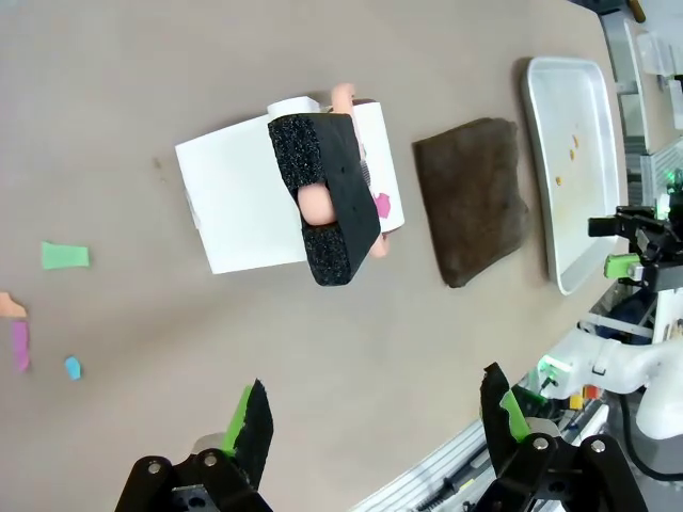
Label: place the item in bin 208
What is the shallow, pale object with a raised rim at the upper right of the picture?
A tray

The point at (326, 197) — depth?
Estimated at 6.7 inches.

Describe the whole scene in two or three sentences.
A beige work surface is seen from above, with a doll lying on a white item and partly covered by something black, next to a folded brown cloth and a pale tray. A few small colorful pieces lie on the left, and black gripper fingers with green parts reach in from the bottom. Other robotic equipment is visible along the right side.

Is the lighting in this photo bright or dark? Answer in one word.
Bright

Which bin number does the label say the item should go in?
Bin 208

